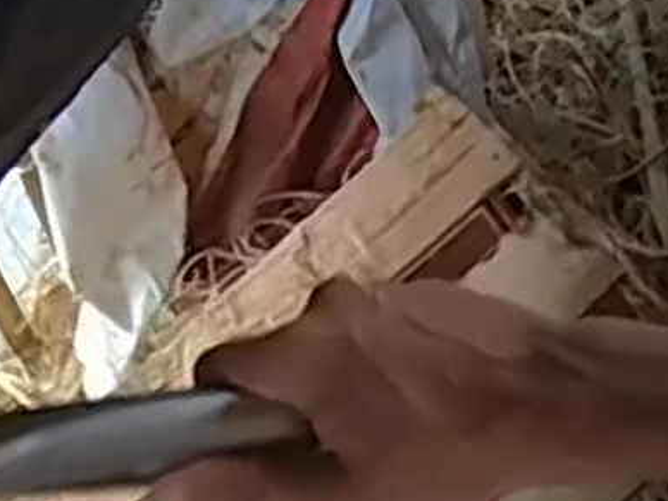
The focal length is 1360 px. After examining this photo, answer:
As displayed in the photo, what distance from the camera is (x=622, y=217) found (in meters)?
1.298

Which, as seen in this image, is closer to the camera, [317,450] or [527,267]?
[317,450]

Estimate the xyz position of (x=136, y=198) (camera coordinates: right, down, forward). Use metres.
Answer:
(-0.158, -0.043, 1.131)

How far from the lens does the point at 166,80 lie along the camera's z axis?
43.57 inches

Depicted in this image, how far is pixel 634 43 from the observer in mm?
1362

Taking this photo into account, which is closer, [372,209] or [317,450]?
[317,450]

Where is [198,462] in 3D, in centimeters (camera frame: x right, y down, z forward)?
(-3.9, 6.2, 41.7)

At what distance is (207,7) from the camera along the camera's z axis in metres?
1.043

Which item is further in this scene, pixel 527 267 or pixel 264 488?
pixel 527 267

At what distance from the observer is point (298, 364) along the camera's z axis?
16.85 inches

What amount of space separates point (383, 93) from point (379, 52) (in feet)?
0.115

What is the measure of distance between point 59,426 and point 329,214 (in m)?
0.576

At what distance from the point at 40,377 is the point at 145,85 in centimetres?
39.9

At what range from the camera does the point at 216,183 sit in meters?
1.202

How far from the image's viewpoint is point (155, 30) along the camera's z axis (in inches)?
41.61

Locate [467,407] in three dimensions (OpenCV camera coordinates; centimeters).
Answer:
(4.0, 4.6, 40.4)

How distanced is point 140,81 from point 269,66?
0.436 feet

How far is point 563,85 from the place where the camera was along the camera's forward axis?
1.390 metres

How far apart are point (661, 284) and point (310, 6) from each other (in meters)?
0.399

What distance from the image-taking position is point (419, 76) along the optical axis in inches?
44.27

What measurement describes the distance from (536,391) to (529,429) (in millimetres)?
11
